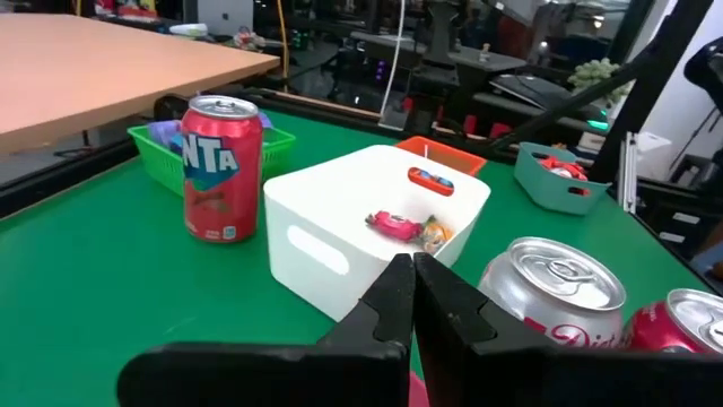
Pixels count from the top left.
The camera sees the surface at [112, 59] at a depth of 30.9 in.
Between the surface at [209, 132] and the surface at [563, 138], the object deeper in the scene is the surface at [563, 138].
From the camera's viewpoint, the closer of the surface at [643, 345] and the surface at [652, 293] is the surface at [643, 345].
